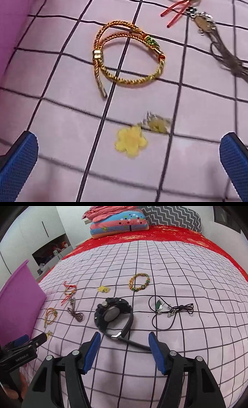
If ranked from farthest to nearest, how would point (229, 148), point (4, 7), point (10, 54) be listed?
point (10, 54) > point (4, 7) > point (229, 148)

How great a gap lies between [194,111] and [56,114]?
97mm

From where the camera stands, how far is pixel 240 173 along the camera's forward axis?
88 millimetres

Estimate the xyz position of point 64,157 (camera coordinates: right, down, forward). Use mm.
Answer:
(-39, 38, 146)

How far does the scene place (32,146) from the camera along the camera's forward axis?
110 millimetres

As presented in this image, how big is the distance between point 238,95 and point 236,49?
45mm

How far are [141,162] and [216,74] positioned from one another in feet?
0.30

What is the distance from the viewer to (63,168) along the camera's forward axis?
0.14 metres

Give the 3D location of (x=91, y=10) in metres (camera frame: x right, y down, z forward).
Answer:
(-0.030, -0.081, 0.198)

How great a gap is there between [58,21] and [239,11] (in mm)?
179

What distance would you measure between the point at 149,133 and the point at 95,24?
0.10 m

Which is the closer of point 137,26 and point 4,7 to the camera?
point 4,7

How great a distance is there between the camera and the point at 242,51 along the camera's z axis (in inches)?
7.18

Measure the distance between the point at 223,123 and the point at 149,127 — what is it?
0.179ft

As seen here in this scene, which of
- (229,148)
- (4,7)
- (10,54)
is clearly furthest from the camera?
(10,54)

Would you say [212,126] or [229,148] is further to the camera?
[212,126]

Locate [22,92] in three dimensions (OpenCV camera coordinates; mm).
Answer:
(-78, -5, 165)

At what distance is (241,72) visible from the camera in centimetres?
17.3

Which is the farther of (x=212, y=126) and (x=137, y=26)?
(x=137, y=26)

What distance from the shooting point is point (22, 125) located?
154 mm

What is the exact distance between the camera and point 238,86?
0.555 ft

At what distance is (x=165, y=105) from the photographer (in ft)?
0.53

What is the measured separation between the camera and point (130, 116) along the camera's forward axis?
15.8 centimetres
